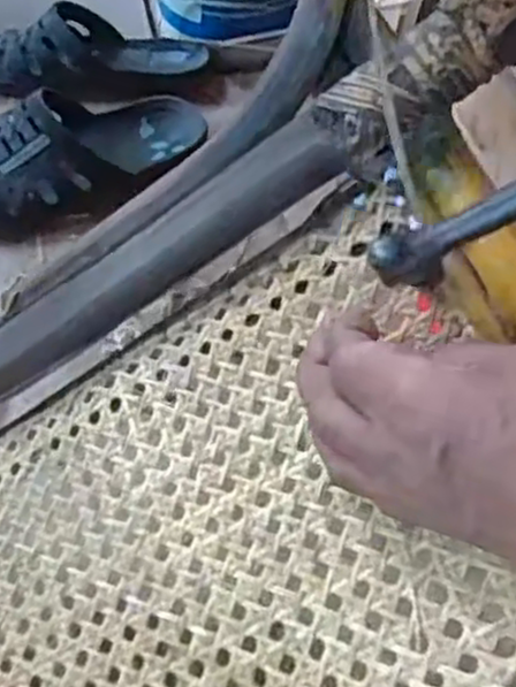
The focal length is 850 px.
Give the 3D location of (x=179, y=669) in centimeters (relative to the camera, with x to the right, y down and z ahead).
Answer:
(-3.3, 13.3, 35.8)

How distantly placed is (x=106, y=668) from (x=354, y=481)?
0.472 ft

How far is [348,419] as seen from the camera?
11.96 inches

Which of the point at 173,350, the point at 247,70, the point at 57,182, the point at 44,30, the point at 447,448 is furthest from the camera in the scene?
the point at 247,70

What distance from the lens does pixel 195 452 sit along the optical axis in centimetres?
38.1

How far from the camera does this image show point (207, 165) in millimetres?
391

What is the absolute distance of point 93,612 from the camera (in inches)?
14.88

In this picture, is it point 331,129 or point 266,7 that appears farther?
point 266,7

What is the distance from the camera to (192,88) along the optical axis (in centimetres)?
77.1

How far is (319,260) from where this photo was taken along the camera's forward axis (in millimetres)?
378

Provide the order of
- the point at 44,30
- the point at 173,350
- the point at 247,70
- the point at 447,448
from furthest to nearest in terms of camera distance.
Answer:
1. the point at 247,70
2. the point at 44,30
3. the point at 173,350
4. the point at 447,448

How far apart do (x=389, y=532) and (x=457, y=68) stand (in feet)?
0.61

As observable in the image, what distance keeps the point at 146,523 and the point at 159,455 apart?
0.098 ft

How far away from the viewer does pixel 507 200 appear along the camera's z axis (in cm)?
30.3

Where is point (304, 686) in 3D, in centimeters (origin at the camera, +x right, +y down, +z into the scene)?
(1.8, 13.1, 33.8)

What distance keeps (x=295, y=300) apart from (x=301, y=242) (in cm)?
2.9

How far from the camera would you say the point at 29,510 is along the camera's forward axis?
40.5 centimetres

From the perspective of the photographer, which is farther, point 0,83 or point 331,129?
point 0,83

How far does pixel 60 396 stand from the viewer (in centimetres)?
41.7

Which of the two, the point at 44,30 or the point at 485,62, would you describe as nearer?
the point at 485,62

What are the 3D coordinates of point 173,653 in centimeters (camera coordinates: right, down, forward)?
(-3.5, 12.8, 36.1)

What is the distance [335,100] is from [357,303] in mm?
88

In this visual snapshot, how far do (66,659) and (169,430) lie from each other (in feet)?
0.35
